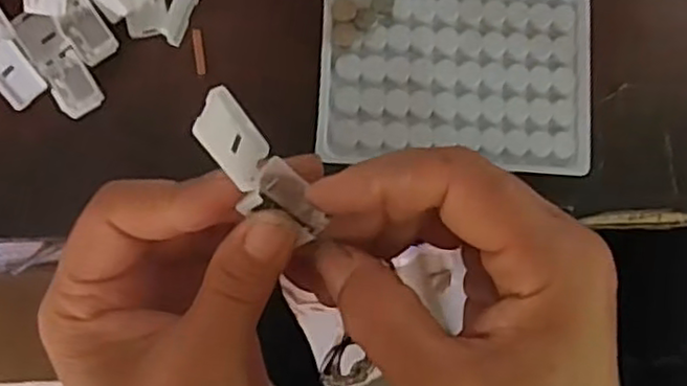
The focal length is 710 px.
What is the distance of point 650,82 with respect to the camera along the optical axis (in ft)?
1.153

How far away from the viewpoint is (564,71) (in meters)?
0.340

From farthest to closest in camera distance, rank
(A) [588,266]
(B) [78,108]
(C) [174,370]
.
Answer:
1. (B) [78,108]
2. (C) [174,370]
3. (A) [588,266]

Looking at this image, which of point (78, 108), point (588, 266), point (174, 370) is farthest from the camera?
point (78, 108)

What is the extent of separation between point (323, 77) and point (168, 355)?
0.156 metres

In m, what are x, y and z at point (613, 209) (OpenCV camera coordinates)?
(0.132, 0.008, 0.343)

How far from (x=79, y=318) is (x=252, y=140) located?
0.077 metres

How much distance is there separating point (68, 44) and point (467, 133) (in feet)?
0.617

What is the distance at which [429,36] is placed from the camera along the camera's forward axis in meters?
0.338

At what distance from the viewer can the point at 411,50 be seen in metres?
0.338

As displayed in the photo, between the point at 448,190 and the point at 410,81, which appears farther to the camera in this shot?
the point at 410,81

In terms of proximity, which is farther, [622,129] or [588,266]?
[622,129]

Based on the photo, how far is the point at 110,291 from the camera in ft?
0.746

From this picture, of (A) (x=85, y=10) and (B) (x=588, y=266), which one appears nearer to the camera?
(B) (x=588, y=266)

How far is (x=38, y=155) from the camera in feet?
1.089

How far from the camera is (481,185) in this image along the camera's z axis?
0.195 meters

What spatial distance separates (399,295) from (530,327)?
0.038 m

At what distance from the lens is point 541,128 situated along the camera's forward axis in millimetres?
336

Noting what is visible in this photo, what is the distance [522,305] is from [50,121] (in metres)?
0.237

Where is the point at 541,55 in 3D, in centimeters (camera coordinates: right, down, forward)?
(9.7, -6.7, 34.0)

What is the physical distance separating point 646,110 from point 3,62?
0.306 meters

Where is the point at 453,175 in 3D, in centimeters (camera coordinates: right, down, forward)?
(3.1, -0.5, 19.6)

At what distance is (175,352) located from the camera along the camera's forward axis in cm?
22.1
